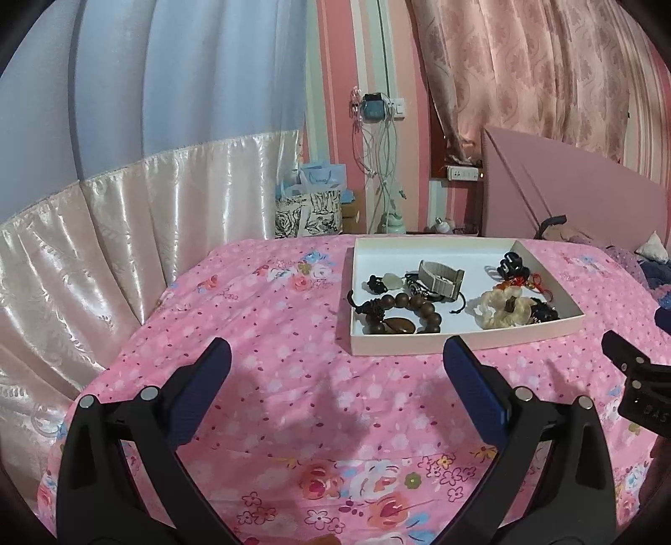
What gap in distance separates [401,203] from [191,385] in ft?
3.79

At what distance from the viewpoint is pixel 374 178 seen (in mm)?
1088

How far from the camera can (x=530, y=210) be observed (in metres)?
0.89

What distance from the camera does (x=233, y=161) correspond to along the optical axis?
539 millimetres

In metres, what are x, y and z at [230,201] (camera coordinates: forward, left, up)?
(0.572, 0.249, 0.158)

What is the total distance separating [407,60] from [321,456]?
1.24 m

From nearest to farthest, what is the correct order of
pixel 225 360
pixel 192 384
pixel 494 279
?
1. pixel 192 384
2. pixel 225 360
3. pixel 494 279

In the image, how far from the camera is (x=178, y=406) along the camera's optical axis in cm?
6.1

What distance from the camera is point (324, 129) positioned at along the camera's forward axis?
1010 mm

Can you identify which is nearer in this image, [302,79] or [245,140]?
[245,140]

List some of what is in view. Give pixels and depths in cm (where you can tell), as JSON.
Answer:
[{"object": "pink bedspread", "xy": [251, 335], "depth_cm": 30.1}, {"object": "beige strap", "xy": [440, 276]}, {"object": "brown bead bracelet", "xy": [399, 315]}, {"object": "shallow white tray", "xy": [419, 345], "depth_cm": 25.7}, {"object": "cream scrunchie", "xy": [503, 312], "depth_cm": 28.9}]

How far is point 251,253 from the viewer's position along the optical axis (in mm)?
505

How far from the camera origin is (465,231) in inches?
42.87

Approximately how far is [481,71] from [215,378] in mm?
1253

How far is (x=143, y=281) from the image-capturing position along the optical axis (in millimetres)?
339

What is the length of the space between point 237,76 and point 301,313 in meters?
0.54

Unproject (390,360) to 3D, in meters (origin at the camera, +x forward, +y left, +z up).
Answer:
(0.263, -0.060, -0.100)

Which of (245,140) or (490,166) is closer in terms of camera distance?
(245,140)
